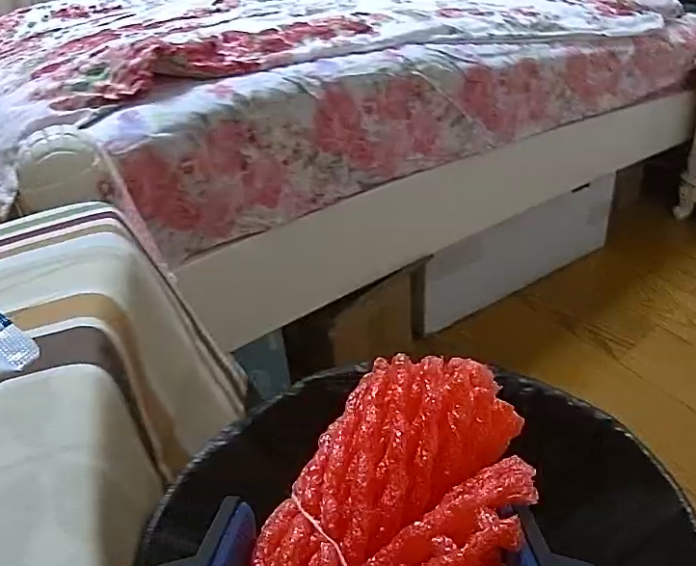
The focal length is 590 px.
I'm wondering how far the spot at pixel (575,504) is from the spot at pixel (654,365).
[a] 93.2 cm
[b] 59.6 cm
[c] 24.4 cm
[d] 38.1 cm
a
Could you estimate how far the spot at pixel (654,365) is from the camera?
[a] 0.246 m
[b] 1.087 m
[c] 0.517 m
b
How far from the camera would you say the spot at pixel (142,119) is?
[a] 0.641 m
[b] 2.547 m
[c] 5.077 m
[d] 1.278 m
a
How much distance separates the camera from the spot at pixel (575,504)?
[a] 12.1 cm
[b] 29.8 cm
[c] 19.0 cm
b
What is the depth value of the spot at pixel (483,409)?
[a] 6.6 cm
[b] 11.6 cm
b
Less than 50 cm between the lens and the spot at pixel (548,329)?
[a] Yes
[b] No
b
